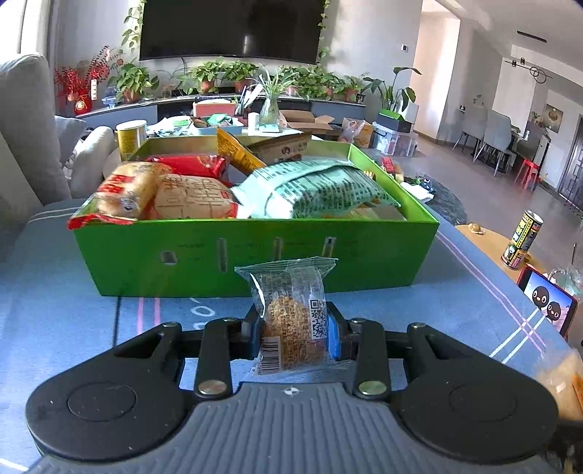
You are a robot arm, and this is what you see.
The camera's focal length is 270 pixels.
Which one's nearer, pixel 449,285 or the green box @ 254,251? The green box @ 254,251, by the look of it.
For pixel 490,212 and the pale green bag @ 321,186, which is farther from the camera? Pixel 490,212, it's more distant.
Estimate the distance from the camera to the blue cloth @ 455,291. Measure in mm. I'd estimate 212 millimeters.
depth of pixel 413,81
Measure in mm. The camera is 3018 millimeters from pixel 413,81.
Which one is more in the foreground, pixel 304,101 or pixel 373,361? Pixel 373,361, it seems.
